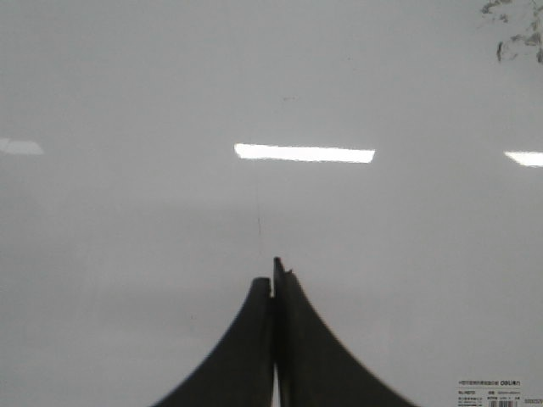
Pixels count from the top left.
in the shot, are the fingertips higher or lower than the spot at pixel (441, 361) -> higher
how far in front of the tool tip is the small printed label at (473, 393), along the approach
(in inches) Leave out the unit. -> 6.0
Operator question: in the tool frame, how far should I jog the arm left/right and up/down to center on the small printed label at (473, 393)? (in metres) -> right by 0.154, down by 0.188
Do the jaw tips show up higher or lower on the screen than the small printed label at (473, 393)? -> higher
